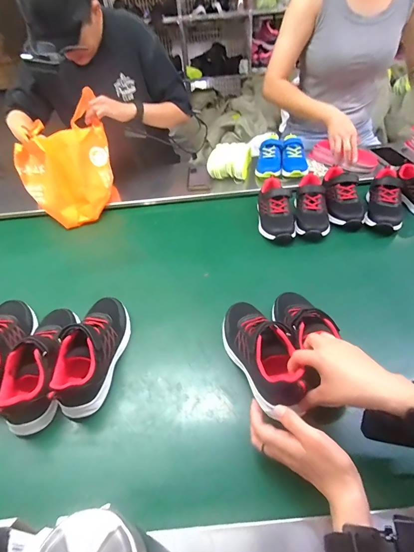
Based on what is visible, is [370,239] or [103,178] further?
[103,178]

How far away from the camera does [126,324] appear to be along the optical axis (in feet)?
1.903

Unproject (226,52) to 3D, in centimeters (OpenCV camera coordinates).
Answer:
(15.2, -176.5, 239.3)

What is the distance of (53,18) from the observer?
0.687 m

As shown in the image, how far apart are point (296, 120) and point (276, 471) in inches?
40.46

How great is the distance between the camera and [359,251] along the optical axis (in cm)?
73.1

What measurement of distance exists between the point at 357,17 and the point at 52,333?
3.520 ft

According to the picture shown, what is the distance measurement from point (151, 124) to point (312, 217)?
580mm

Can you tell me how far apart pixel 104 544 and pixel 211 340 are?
0.396 meters

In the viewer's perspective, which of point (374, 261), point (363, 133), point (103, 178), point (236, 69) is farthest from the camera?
point (236, 69)

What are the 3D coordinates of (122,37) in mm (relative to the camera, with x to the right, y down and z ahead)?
(-235, -666, 847)

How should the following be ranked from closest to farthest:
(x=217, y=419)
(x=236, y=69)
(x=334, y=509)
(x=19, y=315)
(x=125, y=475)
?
(x=334, y=509), (x=125, y=475), (x=217, y=419), (x=19, y=315), (x=236, y=69)

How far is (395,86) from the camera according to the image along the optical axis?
1.839 m

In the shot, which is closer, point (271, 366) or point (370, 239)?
point (271, 366)

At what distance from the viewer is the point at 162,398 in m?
0.486

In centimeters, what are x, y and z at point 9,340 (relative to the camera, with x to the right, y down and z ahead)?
(-34.8, 11.3, 53.2)

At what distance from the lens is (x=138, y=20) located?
2.770ft

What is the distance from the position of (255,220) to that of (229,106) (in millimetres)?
1694

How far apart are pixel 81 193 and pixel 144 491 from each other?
723 mm

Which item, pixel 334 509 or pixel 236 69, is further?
pixel 236 69

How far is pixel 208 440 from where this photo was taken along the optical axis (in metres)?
0.437

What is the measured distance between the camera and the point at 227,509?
377 millimetres

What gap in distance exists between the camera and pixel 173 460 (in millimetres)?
417
